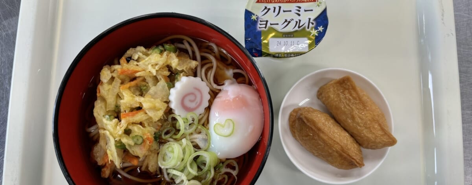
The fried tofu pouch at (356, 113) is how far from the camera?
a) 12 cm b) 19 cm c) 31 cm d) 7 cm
c
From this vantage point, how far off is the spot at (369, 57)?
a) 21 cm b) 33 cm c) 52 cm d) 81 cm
b
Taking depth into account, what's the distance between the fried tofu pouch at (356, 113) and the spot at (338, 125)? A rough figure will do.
2 cm
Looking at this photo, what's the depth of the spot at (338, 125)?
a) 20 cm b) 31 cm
b
